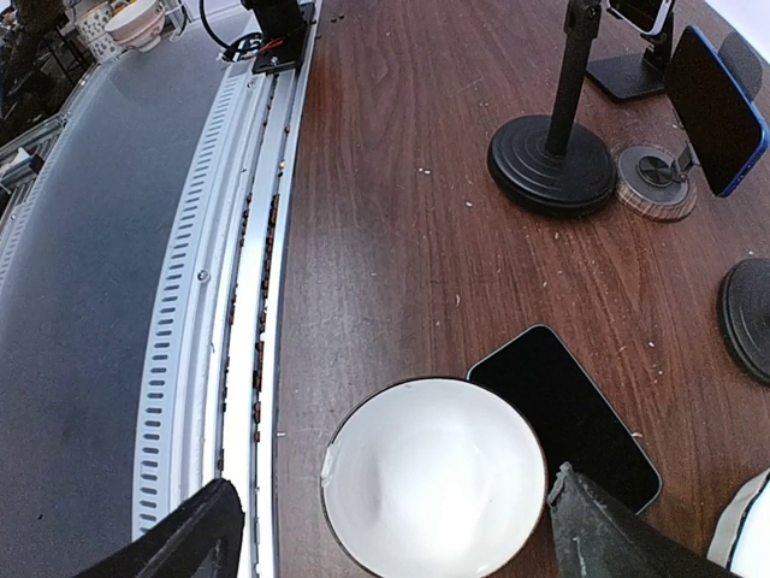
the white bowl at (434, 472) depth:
7.5 in
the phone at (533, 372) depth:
10.0 in
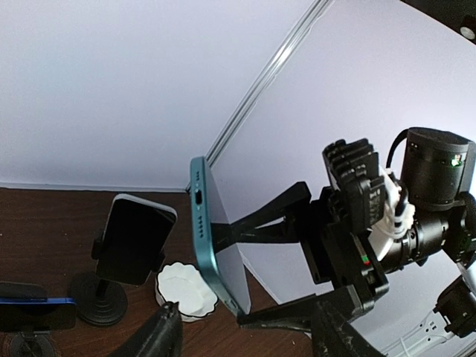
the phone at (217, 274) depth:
3.8 in
